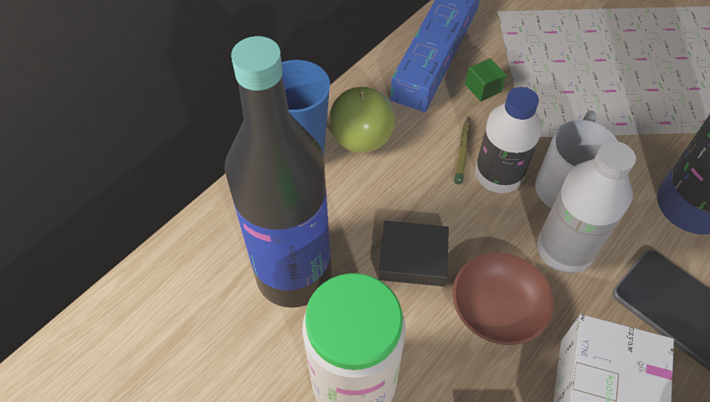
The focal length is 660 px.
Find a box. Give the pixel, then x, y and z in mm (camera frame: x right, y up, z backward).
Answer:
[414, 253], at (59, -51, -650)

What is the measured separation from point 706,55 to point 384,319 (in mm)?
605

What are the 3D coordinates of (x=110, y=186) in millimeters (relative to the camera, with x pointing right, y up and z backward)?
(-326, 20, -883)

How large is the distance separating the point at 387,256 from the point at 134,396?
0.266m

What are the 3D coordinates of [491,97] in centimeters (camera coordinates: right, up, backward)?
(16.3, 12.3, -78.8)

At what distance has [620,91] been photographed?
79.2cm

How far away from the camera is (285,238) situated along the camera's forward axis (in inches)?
20.77

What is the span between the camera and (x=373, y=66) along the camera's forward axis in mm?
815

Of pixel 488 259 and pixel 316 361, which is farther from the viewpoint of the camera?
pixel 488 259

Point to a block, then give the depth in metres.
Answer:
(486, 79), 0.760 metres

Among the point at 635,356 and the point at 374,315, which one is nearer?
the point at 374,315

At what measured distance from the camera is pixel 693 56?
824mm

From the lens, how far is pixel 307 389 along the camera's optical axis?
1.963ft

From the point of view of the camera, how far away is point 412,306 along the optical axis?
64.2cm

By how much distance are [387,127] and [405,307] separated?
19.3cm

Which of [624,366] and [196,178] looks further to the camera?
[196,178]

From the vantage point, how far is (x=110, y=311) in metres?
0.640

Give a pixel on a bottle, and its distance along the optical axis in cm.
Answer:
(588, 208), 57.1 cm

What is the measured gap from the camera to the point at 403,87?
75.5 cm

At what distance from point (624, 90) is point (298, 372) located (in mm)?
510
